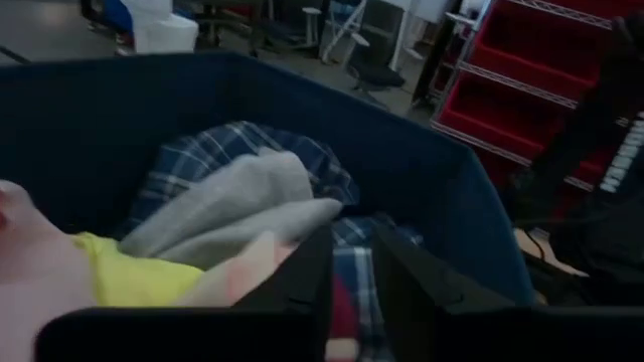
Is the right half of the image free of the plaid near (197, 154)?
yes
Measuring the plaid near (197, 154)'s sideways offset from the gripper along the camera's left-to-right axis, is it negative or positive?
negative
If the camera turned away from the yellow garment near (137, 282) by mistake, from which edge of the view would the yellow garment near (137, 282) leave, left or right?
left
